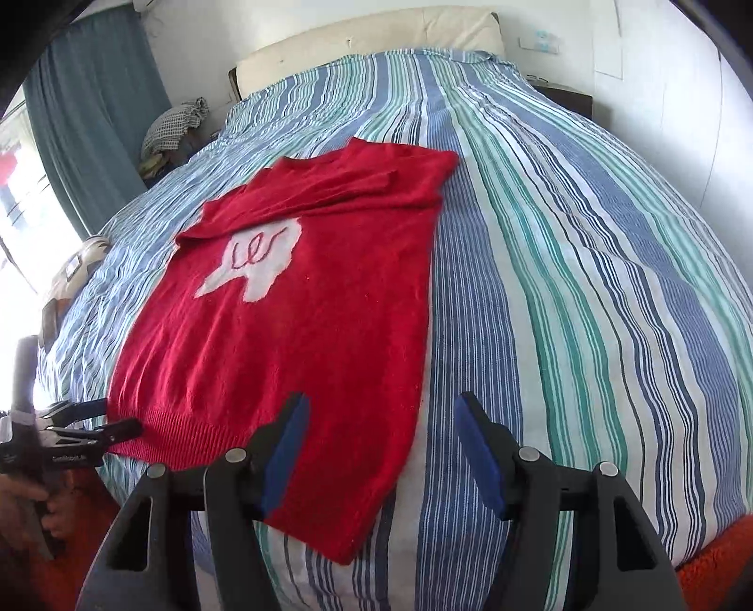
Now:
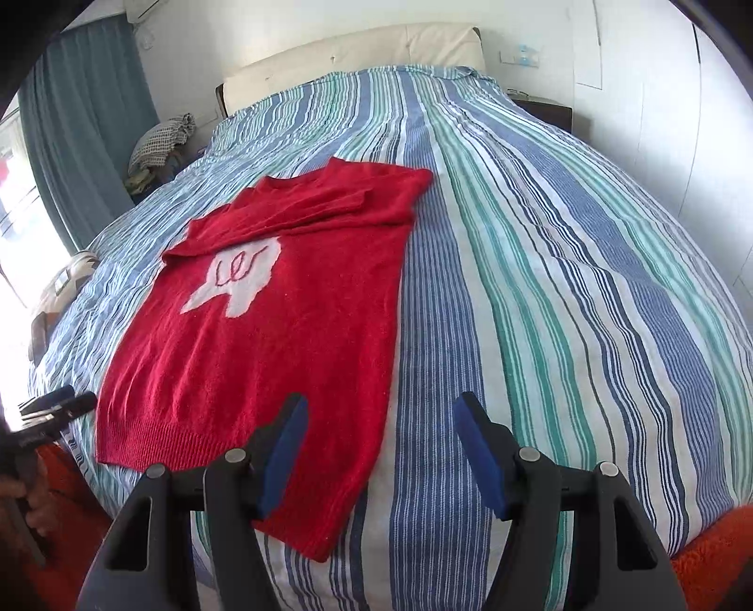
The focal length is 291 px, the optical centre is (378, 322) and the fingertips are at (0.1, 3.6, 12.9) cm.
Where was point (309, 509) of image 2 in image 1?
[333, 510]
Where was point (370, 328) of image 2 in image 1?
[400, 316]
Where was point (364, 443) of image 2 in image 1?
[392, 440]
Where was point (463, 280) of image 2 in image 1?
[495, 268]
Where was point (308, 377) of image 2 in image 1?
[330, 367]
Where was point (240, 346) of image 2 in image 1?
[258, 333]
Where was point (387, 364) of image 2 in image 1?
[419, 355]
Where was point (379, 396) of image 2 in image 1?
[410, 389]
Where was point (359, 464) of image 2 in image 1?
[387, 462]
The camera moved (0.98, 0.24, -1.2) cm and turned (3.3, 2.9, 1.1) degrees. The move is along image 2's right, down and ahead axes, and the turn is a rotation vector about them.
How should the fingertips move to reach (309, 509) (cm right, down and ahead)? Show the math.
In image 1: (333, 510)
Lens distortion: too large to triangulate
Depth ≈ 12.7 cm
Right of the camera ≈ -3.6 cm
Down from the camera ≈ 9.9 cm
Offset = (right, down, depth) - fingertips = (-3.6, 9.9, 12.7) - (0.1, 3.6, 12.9) = (-3.7, 6.3, -0.2) cm
Would the fingertips close on that exact spot? no
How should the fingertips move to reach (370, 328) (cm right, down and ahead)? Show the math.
In image 1: (400, 316)
Lens distortion: small
Corrected for the turn = (400, 316) rotated by (-3.3, -2.9, -1.1) degrees = (385, 332)
Parallax in x = 385 - 370 = 15 px
Pixels from centre = 385 - 378 = 7 px
Depth = (focal length * move right - pixels from centre * move ahead) / parallax = (291 * 0.98 - 7 * (-1.2)) / 15 = (285.18 - (-8.4)) / 15 = 293.58 / 15 = 19.6 cm
Right of the camera = (x - centre x) * depth / focal length = (370 - 378) * 19.6 / 291 = -0.5 cm
Down from the camera = (y - centre y) * depth / focal length = (328 - 322) * 19.6 / 291 = 0.4 cm
Offset = (right, down, depth) - fingertips = (-0.5, 0.4, 19.6) - (0.1, 3.6, 12.9) = (-0.6, -3.2, 6.7) cm
Would the fingertips close on that exact spot? no
